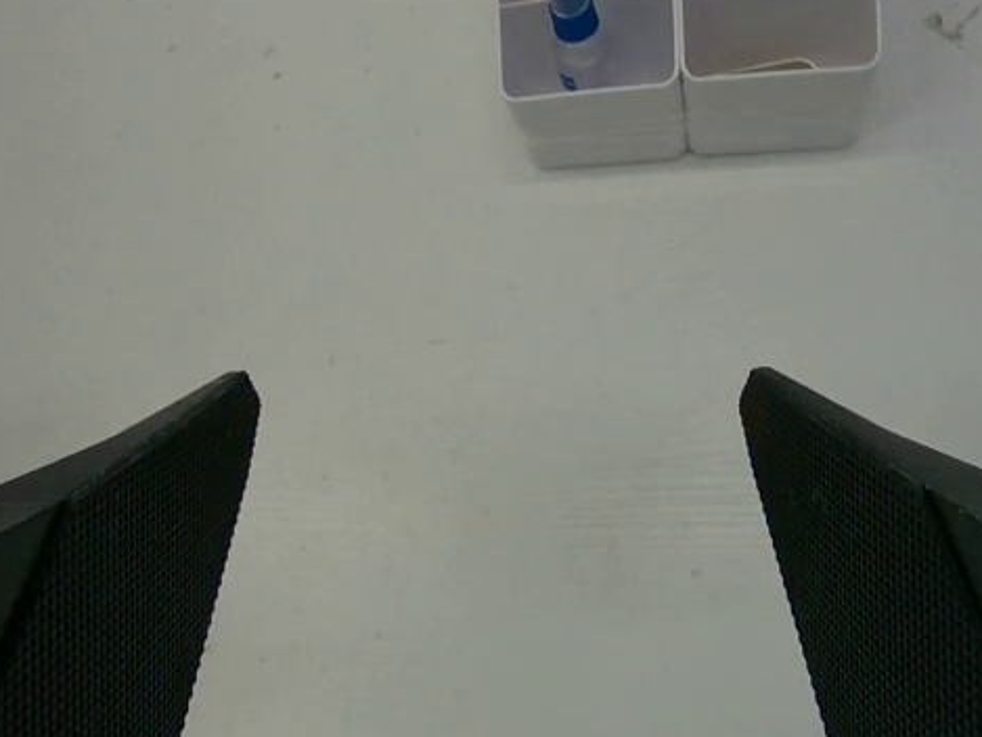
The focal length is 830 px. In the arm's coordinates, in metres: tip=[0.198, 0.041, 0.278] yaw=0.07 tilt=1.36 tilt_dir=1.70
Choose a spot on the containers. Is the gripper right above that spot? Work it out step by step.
Containers: at (773, 107)
Where the gripper would land: (659, 565)
Offset right in the image: about 0.081 m
Offset up in the image: about 0.216 m
Image right, in the arm's axes = (cos(yaw), sin(yaw)) = (cos(0.07), sin(0.07)) = (0.998, 0.070)
Image up, in the arm's axes = (-sin(yaw), cos(yaw)) = (-0.070, 0.998)
Move = offset right * image right + offset up * image up = 0.081 * (0.998, 0.070) + 0.216 * (-0.070, 0.998) = (0.066, 0.221) m
Target = tip + move = (0.198, 0.041) + (0.066, 0.221) = (0.264, 0.262) m
Length of the move = sqrt(0.066^2 + 0.221^2) = 0.231 m
Lined up (within 0.02 m)? 0.231 >= 0.02, so no
